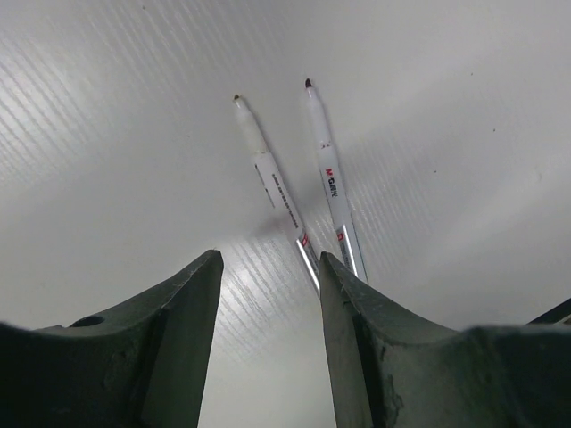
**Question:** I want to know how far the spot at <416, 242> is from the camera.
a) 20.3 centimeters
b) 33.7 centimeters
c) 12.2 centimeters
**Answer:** a

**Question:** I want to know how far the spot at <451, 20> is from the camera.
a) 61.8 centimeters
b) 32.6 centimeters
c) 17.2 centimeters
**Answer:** c

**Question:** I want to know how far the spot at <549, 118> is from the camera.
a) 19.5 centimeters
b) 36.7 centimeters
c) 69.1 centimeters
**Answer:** a

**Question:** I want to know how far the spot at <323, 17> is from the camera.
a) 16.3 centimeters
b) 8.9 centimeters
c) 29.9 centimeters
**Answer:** a

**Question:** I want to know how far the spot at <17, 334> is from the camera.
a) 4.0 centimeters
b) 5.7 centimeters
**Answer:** a

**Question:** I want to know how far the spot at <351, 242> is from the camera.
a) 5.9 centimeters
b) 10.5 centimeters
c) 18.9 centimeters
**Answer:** c

